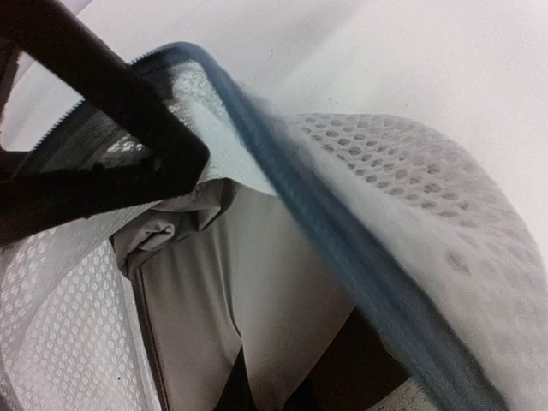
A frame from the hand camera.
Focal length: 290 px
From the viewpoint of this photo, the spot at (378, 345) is 13 centimetres away.
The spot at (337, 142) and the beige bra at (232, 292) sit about 10 centimetres from each other.
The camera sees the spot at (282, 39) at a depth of 19 centimetres.
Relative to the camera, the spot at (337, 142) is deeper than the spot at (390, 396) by 4 centimetres.
